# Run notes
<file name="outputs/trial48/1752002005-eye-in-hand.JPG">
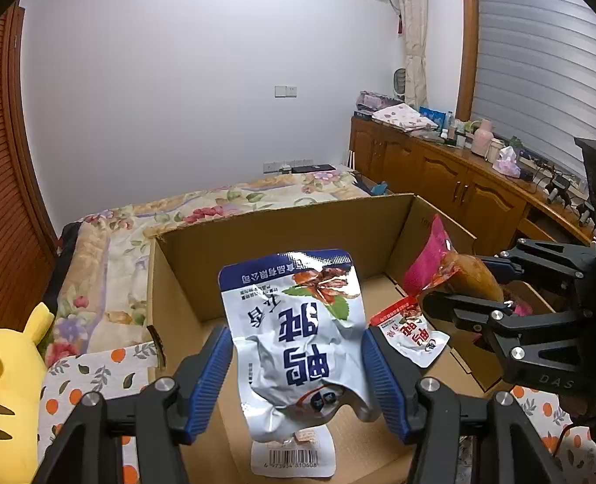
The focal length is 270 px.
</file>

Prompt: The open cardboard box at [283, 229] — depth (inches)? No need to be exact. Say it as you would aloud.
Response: eleven inches

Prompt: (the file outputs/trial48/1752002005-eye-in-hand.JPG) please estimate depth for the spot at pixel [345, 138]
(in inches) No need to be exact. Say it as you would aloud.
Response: eighty-five inches

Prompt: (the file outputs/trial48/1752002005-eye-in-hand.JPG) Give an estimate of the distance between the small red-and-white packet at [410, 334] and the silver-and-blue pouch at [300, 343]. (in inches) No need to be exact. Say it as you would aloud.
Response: nine inches

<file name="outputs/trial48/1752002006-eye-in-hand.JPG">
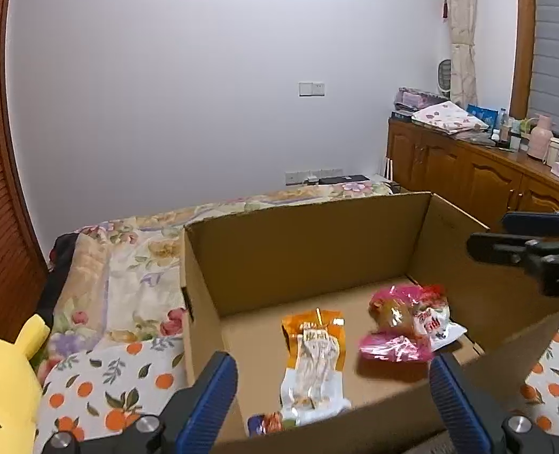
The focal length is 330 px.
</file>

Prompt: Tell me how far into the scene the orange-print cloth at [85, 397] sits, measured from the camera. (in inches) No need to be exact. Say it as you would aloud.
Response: eleven inches

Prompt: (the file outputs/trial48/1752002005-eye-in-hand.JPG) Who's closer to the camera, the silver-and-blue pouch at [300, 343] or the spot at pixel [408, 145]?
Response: the silver-and-blue pouch at [300, 343]

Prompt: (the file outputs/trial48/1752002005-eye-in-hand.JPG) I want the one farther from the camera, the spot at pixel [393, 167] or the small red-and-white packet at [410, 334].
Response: the spot at pixel [393, 167]

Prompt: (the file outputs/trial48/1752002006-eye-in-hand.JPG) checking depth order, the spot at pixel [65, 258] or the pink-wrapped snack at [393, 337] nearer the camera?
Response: the pink-wrapped snack at [393, 337]

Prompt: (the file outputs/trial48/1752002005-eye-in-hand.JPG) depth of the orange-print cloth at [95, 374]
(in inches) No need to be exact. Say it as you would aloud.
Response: eight inches

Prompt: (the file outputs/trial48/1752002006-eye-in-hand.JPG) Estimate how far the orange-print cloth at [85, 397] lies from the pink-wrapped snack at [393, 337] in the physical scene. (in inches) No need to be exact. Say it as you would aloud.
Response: thirteen inches

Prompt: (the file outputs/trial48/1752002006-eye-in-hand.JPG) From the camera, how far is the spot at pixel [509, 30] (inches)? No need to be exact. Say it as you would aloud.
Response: fifty-four inches

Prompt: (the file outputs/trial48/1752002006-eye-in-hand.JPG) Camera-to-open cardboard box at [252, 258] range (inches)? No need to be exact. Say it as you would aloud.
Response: fourteen inches

